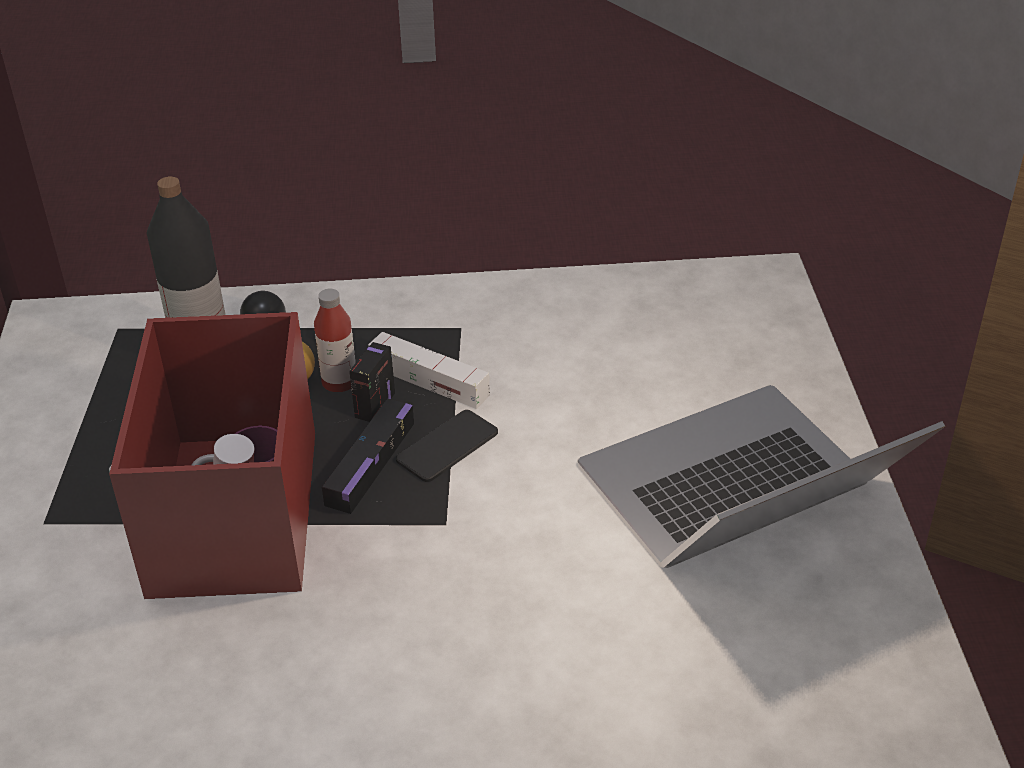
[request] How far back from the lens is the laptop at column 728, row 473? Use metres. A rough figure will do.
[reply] Roughly 1.9 m.
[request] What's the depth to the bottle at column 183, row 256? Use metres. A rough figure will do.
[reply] Roughly 2.0 m from the viewpoint.
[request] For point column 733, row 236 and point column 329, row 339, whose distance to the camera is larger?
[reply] Point column 733, row 236 is deeper.
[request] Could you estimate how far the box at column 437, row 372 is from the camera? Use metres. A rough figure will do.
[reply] I'd say 2.1 m.
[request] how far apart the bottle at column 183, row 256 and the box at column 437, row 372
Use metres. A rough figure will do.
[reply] Best guess: 0.4 m.
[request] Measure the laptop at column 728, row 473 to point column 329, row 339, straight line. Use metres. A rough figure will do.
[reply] Somewhere around 0.6 m.
